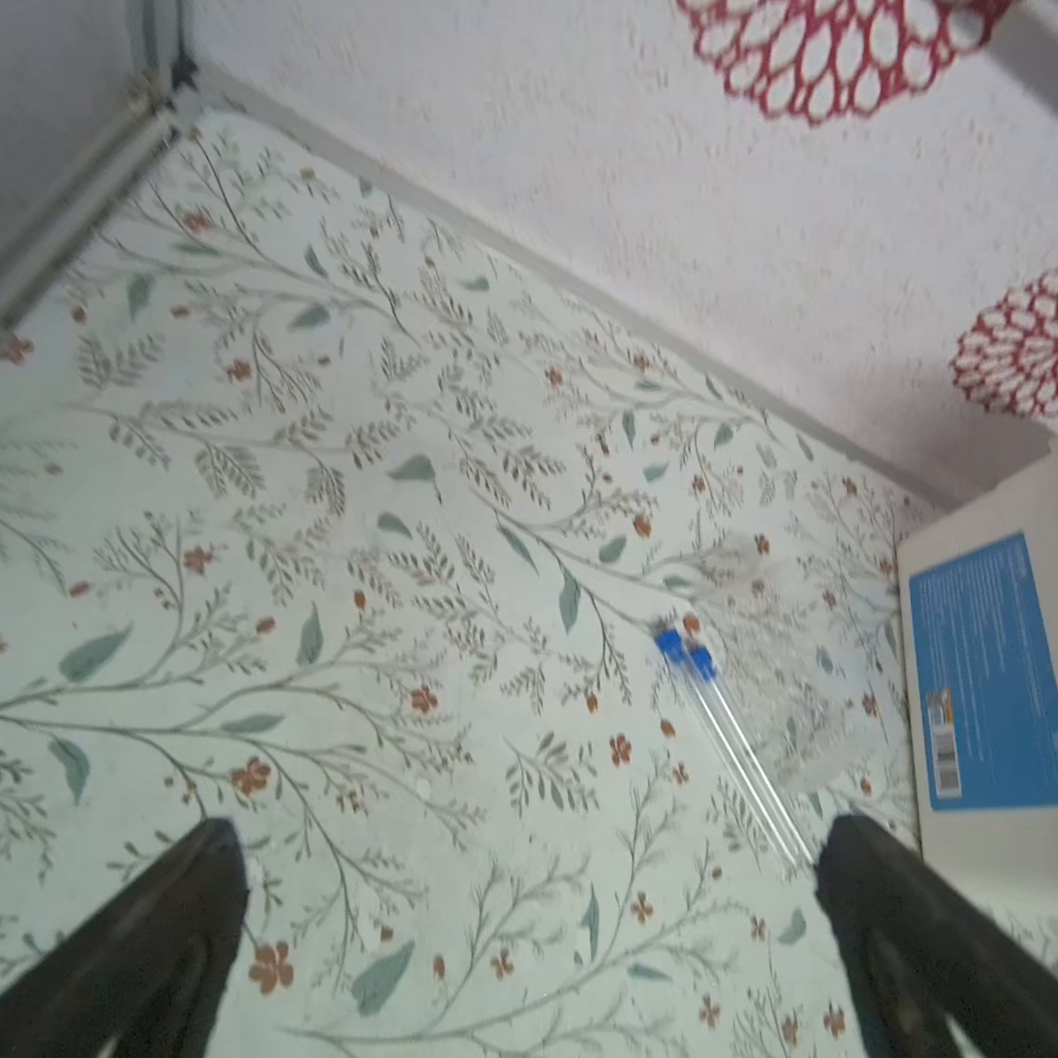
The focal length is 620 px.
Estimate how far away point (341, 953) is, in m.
0.287
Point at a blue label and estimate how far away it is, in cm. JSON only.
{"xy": [993, 717], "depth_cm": 42.4}
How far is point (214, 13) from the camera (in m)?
0.452
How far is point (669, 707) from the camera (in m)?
0.413
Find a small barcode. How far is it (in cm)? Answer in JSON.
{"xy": [943, 744], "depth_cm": 45.4}
